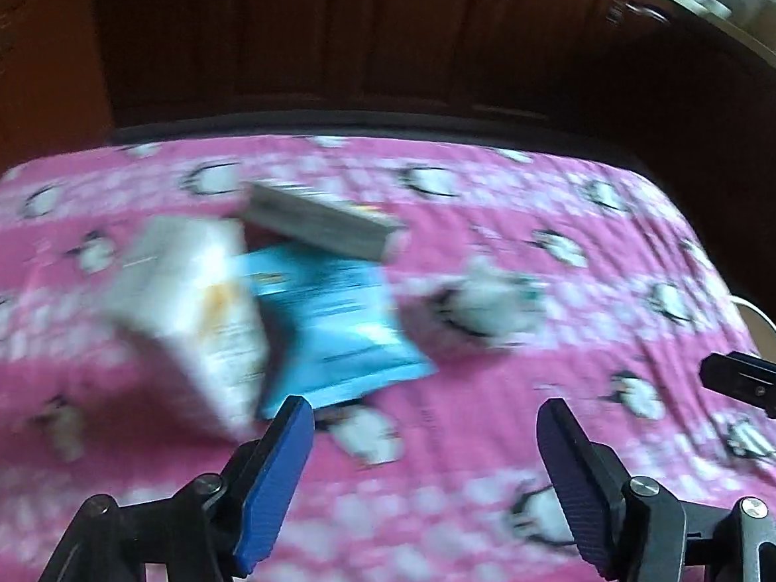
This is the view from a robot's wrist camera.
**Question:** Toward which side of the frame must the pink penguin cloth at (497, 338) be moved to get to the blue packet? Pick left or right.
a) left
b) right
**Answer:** a

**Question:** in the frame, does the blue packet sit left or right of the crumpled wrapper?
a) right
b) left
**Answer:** b

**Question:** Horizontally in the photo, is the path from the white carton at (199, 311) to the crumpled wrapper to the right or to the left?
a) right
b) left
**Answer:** a

